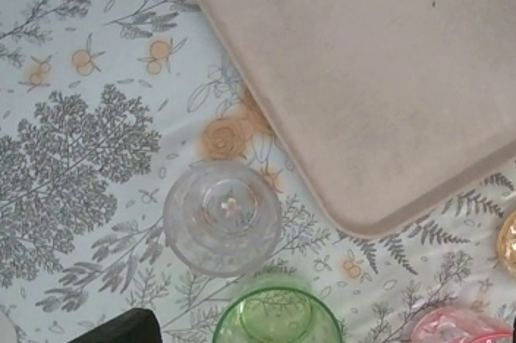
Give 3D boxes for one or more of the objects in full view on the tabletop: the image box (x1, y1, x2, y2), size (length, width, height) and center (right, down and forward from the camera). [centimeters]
- clear glass: [163, 161, 281, 277], [7.1, 6.7, 3.5], [-2.1, 3.0, 36.8] cm

